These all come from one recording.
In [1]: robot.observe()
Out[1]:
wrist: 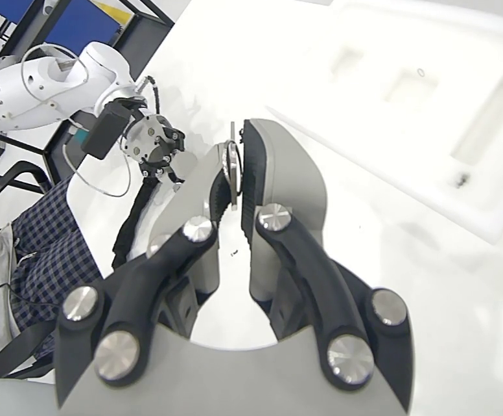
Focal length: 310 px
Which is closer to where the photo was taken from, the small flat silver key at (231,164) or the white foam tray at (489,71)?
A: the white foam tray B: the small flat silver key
B
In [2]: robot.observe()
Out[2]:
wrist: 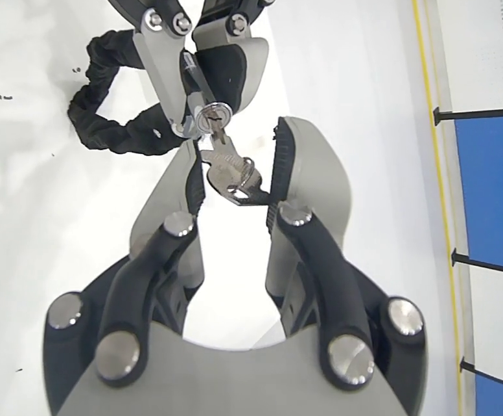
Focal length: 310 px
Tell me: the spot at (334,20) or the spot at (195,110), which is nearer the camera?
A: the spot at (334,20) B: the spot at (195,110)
B
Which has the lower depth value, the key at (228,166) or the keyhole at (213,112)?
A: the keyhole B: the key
B
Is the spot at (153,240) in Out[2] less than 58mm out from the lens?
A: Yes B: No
B
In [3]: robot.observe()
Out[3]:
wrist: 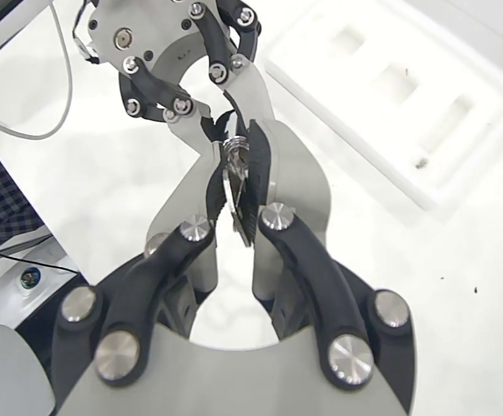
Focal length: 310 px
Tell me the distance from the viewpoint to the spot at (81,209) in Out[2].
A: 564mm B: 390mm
B
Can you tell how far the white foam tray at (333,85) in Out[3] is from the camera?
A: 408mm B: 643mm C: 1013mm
A
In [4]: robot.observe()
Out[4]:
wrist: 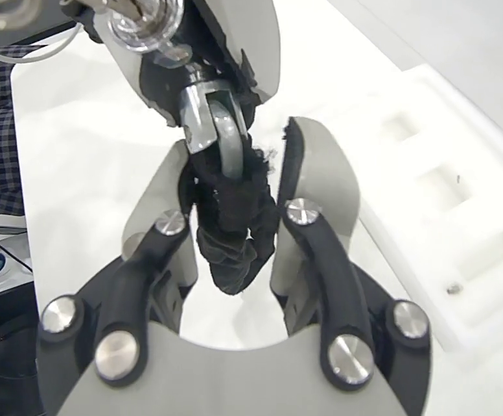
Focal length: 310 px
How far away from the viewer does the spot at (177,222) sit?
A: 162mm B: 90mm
B
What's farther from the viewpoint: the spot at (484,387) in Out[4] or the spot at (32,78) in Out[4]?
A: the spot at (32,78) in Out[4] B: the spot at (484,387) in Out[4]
A
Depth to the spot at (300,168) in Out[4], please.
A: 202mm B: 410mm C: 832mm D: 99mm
D
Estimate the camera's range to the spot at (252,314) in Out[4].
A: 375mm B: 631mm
A
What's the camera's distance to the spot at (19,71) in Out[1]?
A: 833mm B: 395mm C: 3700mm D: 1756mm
B
